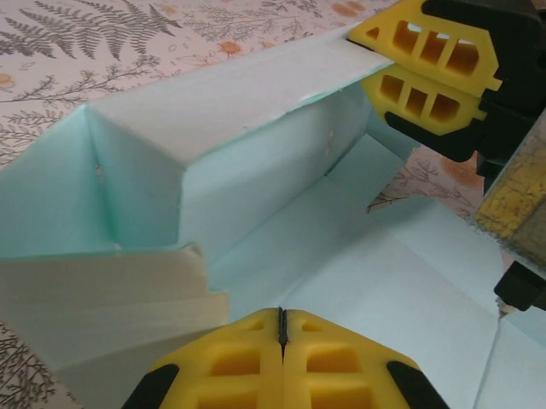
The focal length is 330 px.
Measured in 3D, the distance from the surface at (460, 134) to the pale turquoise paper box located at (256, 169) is 0.087 metres.
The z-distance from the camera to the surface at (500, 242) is 0.075 metres.
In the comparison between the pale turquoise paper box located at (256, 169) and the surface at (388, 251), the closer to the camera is the pale turquoise paper box located at (256, 169).
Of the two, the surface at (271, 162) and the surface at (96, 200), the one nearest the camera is the surface at (96, 200).
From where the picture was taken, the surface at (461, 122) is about 0.123 metres away.
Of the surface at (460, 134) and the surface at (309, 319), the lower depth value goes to the surface at (309, 319).
